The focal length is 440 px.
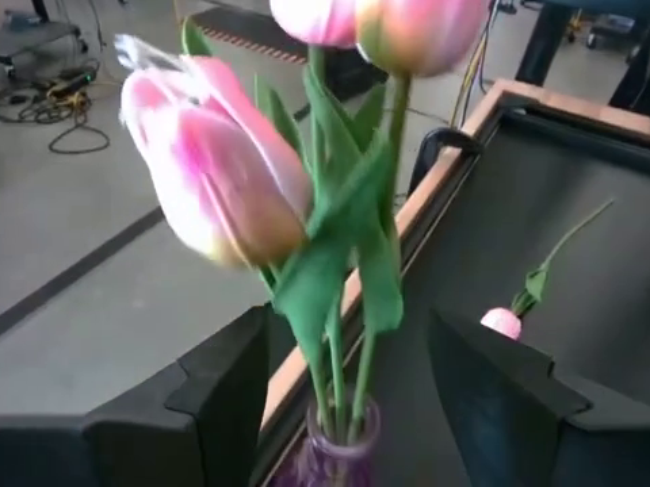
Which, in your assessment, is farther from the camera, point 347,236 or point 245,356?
point 347,236

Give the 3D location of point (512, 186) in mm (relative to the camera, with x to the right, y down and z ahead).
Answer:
(244, -75, 579)

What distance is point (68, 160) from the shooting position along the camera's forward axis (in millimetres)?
1949

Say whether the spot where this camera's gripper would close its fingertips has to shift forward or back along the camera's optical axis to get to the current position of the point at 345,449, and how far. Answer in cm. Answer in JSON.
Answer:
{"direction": "forward", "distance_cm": 7.9}

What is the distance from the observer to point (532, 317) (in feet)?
1.40

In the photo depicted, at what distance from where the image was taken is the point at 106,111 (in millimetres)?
2276

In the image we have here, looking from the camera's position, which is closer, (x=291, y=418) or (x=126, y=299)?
(x=291, y=418)

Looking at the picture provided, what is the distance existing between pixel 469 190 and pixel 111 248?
1.41m

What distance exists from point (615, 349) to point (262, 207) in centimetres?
43.3

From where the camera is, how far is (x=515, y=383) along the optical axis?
0.223 feet

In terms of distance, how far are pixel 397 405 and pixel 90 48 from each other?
3235mm

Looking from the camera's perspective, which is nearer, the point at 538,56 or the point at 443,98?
the point at 538,56

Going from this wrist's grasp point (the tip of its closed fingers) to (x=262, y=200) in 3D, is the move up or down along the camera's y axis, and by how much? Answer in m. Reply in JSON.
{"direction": "up", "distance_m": 0.029}

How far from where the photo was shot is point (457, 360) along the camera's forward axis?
8.8cm

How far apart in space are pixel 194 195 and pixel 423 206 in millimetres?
451

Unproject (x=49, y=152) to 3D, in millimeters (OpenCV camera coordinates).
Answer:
(-1284, -426, 1991)

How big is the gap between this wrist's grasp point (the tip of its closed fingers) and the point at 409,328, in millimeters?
313

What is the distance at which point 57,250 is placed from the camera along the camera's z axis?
1557mm

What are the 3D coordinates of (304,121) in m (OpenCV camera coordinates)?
(-0.114, -0.650, 2.333)

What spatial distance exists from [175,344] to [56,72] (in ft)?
6.91

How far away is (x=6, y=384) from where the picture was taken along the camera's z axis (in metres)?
1.19

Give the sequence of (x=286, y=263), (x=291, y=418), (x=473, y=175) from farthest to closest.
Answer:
(x=473, y=175) > (x=291, y=418) > (x=286, y=263)

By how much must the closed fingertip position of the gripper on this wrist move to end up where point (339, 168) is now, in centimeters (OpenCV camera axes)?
(-0.3, -4.0, 0.6)

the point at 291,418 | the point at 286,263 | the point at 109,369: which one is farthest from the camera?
the point at 109,369

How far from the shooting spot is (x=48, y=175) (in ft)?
6.13

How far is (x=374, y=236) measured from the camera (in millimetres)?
132

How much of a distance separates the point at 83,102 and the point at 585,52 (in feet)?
10.90
